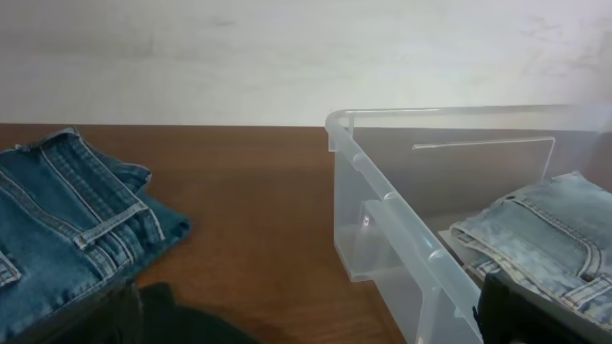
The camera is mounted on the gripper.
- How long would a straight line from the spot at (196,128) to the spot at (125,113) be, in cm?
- 12 cm.
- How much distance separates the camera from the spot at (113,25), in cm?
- 53 cm.
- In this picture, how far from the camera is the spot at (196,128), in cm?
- 61 cm.
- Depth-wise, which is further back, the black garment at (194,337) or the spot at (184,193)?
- The spot at (184,193).
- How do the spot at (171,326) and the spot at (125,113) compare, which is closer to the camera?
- The spot at (171,326).
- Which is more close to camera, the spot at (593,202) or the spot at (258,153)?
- The spot at (593,202).
